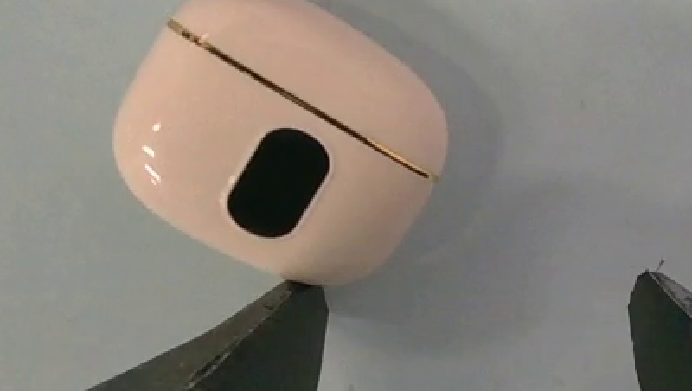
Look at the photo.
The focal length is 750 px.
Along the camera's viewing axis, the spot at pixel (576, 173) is 16.2 cm out.
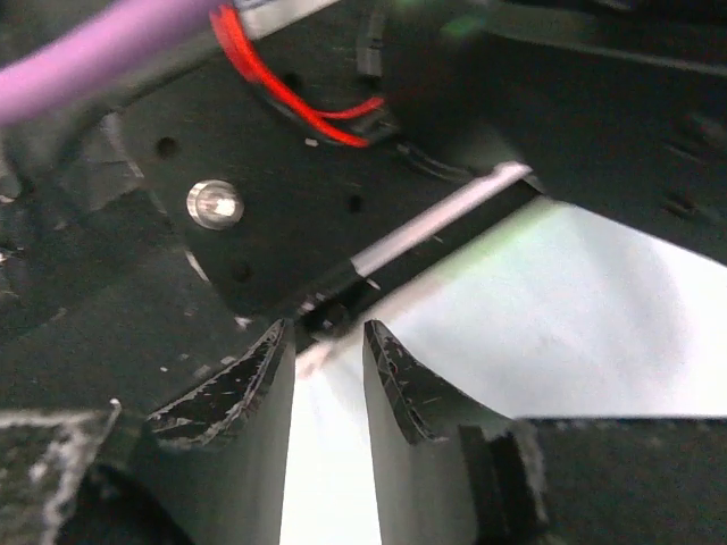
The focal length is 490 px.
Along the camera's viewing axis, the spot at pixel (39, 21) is 11.9 cm out.
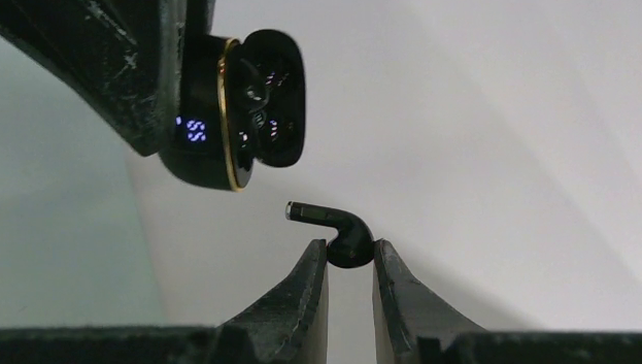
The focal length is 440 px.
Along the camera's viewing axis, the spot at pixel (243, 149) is 16.2 cm out.
